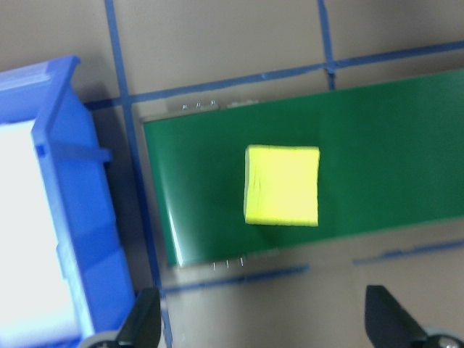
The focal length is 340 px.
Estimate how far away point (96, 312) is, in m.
0.284
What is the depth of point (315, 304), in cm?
40.1
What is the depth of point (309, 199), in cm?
30.6
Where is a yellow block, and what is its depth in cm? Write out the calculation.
Pixel: (281, 185)
Edges: (245, 184), (316, 186)
Apparent size = √((316 - 245)² + (186 - 184)²) = 71 px
True size ≈ 6.6 cm
Distance from the camera = focal length × true size / apparent size = 340 × 6.6 / 71 = 31.6 cm
